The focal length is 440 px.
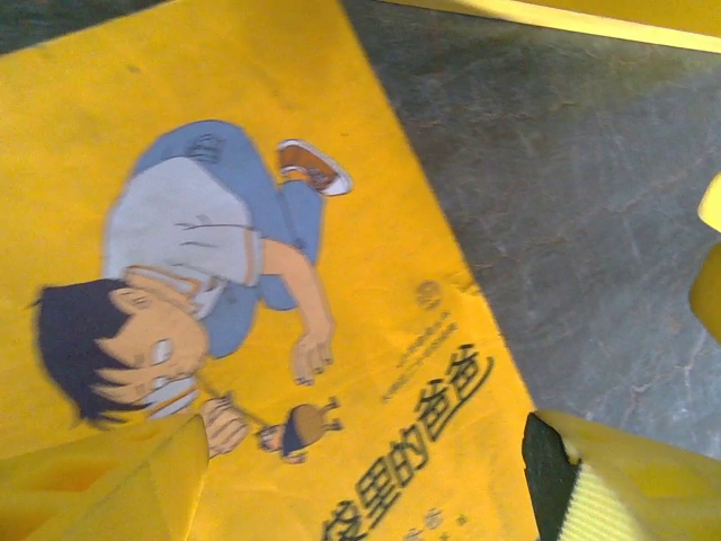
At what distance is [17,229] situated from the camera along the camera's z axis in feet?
0.322

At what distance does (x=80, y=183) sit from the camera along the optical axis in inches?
4.06

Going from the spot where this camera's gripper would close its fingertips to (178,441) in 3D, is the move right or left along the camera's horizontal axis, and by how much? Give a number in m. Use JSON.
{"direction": "left", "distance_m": 0.036}

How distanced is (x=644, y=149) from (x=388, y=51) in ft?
0.503

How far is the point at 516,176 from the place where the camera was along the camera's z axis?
184 millimetres

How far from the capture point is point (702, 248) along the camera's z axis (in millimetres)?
246

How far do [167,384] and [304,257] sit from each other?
0.049m

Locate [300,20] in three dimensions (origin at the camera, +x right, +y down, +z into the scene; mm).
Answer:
(-16, -72, 126)

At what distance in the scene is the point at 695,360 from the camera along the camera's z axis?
240 millimetres

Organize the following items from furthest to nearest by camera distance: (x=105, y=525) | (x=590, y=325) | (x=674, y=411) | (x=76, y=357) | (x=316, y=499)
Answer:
1. (x=674, y=411)
2. (x=590, y=325)
3. (x=316, y=499)
4. (x=76, y=357)
5. (x=105, y=525)

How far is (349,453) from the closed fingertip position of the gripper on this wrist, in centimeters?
4.3

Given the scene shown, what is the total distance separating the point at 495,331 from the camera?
15.5 cm

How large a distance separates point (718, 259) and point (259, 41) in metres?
0.118

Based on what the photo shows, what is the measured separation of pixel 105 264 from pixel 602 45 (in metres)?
0.234

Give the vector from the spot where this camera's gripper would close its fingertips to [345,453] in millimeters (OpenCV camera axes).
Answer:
(-4, 19, 38)

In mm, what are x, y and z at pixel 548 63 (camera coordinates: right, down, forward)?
(85, -92, 194)

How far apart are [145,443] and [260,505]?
0.182 feet

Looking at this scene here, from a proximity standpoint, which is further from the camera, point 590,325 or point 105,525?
point 590,325

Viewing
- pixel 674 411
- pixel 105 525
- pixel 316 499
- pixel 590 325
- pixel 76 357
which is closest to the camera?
pixel 105 525

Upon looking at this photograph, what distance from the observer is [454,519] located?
148 mm

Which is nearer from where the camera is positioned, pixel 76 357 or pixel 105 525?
pixel 105 525

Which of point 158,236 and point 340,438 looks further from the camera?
point 340,438

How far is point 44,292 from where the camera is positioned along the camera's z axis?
0.329 feet

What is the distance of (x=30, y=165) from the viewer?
9.9 cm

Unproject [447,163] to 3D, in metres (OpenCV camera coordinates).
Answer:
(0.035, -0.041, 0.168)

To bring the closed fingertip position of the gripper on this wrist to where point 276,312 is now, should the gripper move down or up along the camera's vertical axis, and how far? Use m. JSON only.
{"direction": "up", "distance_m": 0.023}

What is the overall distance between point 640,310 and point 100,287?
234mm
